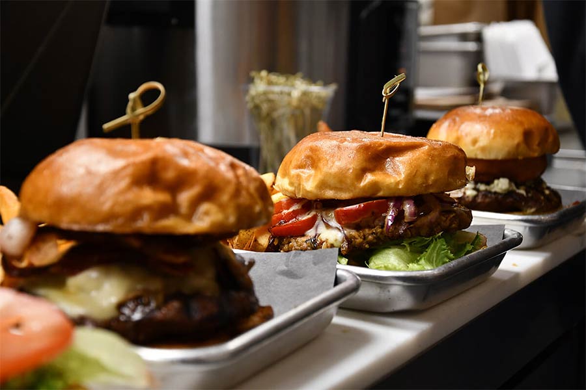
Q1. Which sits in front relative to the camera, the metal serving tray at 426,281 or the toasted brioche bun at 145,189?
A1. The toasted brioche bun

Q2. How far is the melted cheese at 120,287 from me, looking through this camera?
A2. 51.1 cm

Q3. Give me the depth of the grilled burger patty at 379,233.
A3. 67.3 cm

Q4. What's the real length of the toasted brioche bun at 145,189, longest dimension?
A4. 11.6 cm

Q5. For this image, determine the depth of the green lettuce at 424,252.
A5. 66.9 cm

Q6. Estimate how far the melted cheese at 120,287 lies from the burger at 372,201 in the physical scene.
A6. 21.5 cm

